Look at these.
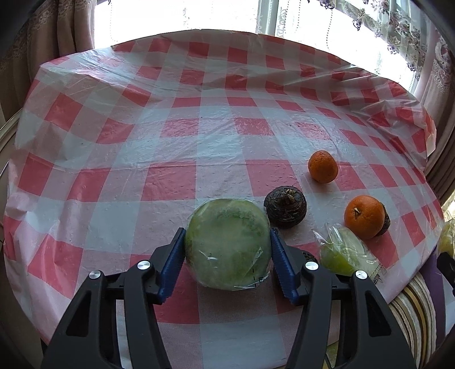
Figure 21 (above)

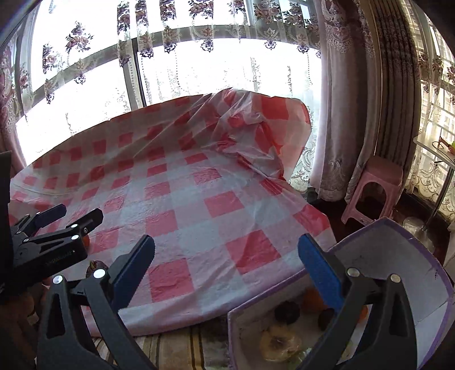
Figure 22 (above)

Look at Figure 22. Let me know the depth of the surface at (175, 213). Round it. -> 30 cm
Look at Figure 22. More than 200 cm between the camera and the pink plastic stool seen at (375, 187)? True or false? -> false
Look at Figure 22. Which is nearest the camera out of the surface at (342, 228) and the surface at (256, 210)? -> the surface at (256, 210)
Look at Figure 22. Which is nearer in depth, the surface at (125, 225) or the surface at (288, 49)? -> the surface at (125, 225)
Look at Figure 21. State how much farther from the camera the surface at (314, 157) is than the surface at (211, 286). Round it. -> 9 cm
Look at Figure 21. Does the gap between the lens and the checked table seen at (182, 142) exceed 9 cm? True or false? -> true
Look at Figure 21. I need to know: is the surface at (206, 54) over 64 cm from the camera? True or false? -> false
